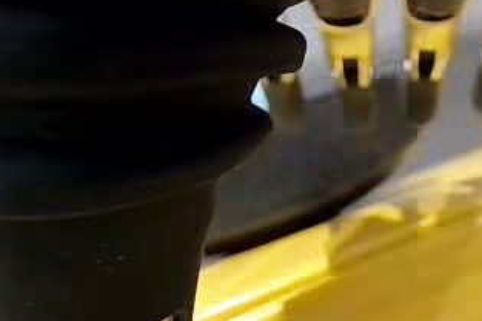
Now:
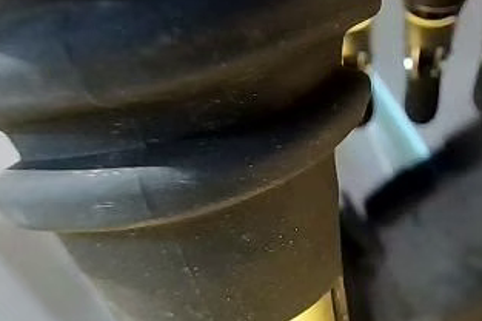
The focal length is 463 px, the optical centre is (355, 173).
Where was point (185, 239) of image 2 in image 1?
on the gripper
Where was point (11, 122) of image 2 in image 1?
on the gripper
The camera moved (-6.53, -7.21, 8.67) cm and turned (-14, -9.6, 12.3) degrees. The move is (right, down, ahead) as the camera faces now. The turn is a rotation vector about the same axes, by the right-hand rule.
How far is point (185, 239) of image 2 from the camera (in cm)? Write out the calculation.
Same point in image 1: it moves with the camera, so can't triangulate
Depth by eye ≈ 5.9 cm
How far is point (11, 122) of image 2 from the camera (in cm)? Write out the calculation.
Same point in image 1: it moves with the camera, so can't triangulate
Depth by eye ≈ 5.3 cm
